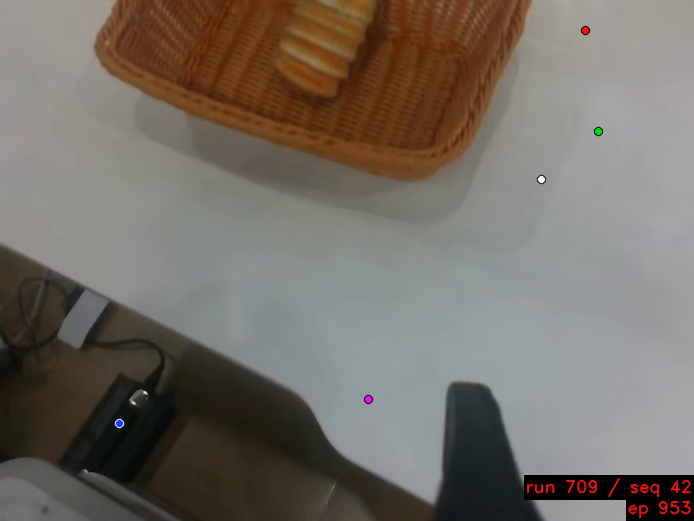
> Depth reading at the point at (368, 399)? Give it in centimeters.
47.1
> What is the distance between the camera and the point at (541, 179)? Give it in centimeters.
52.7
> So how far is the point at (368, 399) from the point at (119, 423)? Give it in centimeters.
93.3
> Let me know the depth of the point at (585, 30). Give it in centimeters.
57.5
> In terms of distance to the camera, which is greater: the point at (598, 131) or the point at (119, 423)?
point at (119, 423)
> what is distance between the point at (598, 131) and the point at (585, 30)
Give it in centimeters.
10.1
